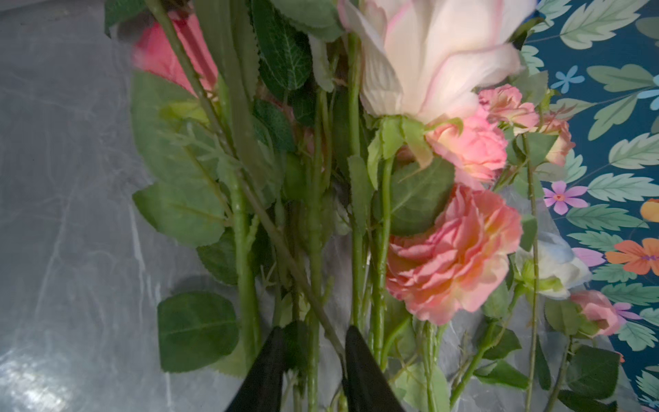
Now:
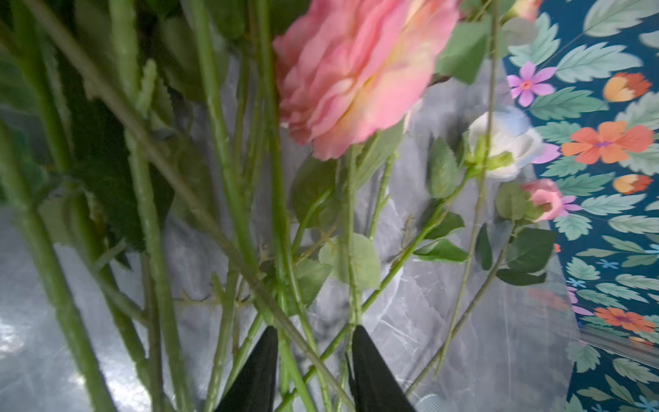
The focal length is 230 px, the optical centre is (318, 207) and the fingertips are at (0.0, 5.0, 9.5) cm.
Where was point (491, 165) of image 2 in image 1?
[540, 287]
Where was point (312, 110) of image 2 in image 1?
[422, 297]
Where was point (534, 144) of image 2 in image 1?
[581, 273]
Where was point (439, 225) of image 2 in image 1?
[496, 345]
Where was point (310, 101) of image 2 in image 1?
[421, 291]
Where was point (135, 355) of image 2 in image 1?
out of view
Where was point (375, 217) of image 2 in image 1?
[438, 340]
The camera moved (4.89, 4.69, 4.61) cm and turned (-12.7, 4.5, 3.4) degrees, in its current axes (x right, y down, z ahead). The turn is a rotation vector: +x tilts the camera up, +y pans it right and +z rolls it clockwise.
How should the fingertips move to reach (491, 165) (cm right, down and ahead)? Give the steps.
Match in image 1: (540, 287)
Lens distortion: small, but non-square pixels can throw off triangulation
Depth: about 22.2 cm
Right of the camera: about 16.8 cm
Down from the camera: about -3.8 cm
From the fingertips = (right, down, depth) - fingertips = (16.8, -3.8, 22.2) - (0.0, 5.0, 9.5) = (16.8, -8.8, 12.7) cm
Between the fingers? no
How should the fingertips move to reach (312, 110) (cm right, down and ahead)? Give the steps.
Match in image 1: (422, 297)
Lens distortion: small, but non-square pixels can throw off triangulation
Depth: about 8.6 cm
Right of the camera: about -0.2 cm
Down from the camera: about -3.4 cm
From the fingertips = (right, down, depth) - fingertips = (-0.2, -3.4, 8.6) - (0.0, 5.0, 9.5) = (-0.2, -8.4, -0.9) cm
Between the fingers? no
